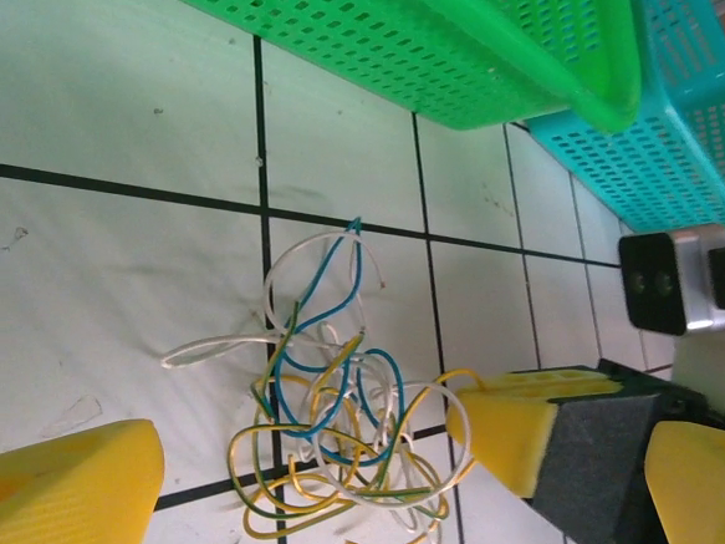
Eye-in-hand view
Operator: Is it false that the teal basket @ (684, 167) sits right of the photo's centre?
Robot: No
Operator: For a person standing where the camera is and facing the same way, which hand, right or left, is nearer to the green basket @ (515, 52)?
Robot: Right
